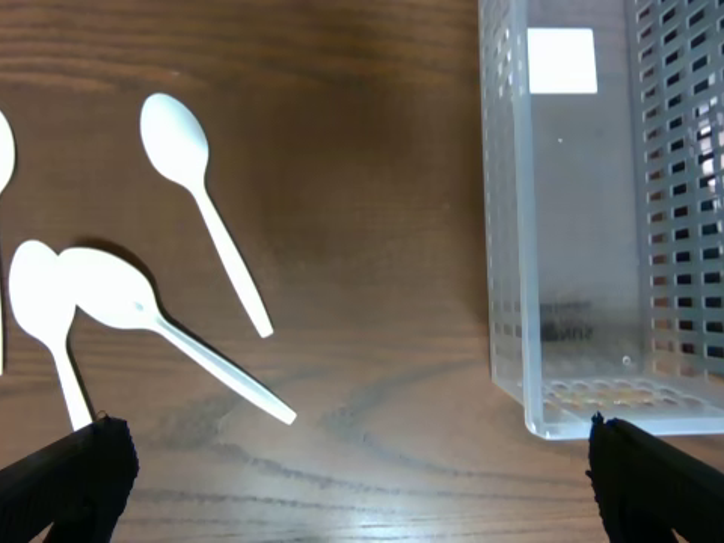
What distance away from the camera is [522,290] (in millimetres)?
231

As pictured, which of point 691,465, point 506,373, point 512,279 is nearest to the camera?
point 691,465

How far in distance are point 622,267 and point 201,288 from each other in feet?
0.889

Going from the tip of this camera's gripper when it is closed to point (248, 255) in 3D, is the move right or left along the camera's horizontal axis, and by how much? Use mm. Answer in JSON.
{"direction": "left", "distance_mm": 69}

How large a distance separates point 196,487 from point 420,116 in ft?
0.890

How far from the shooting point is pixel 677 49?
0.290 metres

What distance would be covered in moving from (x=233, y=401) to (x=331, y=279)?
0.315 ft

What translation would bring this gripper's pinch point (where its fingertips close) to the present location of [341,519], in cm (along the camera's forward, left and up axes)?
(20.5, 1.1, -11.9)

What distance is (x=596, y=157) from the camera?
1.065ft

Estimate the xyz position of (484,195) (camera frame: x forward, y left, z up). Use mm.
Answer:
(318, -79, 49)

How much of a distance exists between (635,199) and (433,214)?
0.136 metres

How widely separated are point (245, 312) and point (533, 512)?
0.221m

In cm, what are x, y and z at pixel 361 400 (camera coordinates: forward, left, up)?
(30.6, 0.1, -8.0)

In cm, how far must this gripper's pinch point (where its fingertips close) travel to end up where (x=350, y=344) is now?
21.2

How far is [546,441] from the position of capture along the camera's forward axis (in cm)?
31.3

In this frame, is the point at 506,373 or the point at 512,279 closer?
the point at 512,279

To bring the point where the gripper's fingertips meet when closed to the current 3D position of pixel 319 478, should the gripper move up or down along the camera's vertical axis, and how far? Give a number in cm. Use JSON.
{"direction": "down", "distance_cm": 9.4}

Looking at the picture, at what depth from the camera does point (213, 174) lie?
307 mm

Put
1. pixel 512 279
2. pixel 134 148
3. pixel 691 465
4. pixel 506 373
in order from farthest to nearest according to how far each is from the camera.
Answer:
pixel 134 148
pixel 506 373
pixel 512 279
pixel 691 465

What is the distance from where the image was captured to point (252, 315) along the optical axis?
0.303 meters

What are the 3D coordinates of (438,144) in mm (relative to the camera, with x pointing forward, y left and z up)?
(320, -49, 83)

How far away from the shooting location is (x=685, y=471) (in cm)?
7.1

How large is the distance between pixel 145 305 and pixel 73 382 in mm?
63

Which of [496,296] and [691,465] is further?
[496,296]

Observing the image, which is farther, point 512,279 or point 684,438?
point 684,438

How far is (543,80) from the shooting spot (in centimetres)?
32.5

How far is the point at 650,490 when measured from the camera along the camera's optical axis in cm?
7.7
